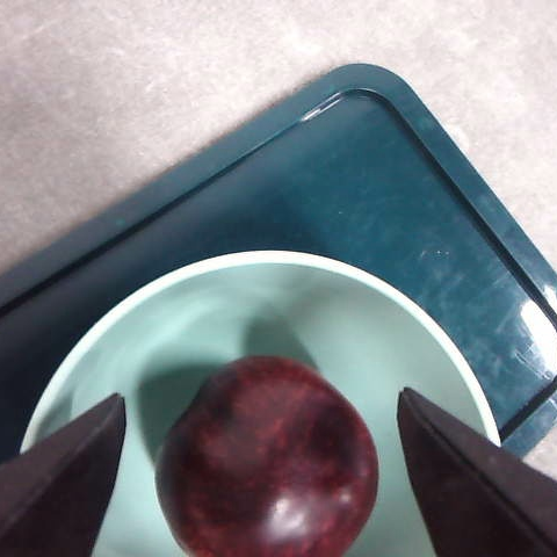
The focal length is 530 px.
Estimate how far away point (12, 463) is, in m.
0.090
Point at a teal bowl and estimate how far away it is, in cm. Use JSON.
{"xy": [377, 337], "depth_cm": 16.1}
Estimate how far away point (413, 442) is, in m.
0.110
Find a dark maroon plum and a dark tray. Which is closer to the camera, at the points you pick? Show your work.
Dark maroon plum: pixel (267, 458), depth ~ 12.4 cm
Dark tray: pixel (406, 209), depth ~ 21.4 cm
Compare the depths: 12.4 < 21.4
Closer to the camera: dark maroon plum
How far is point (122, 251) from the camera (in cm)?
18.9
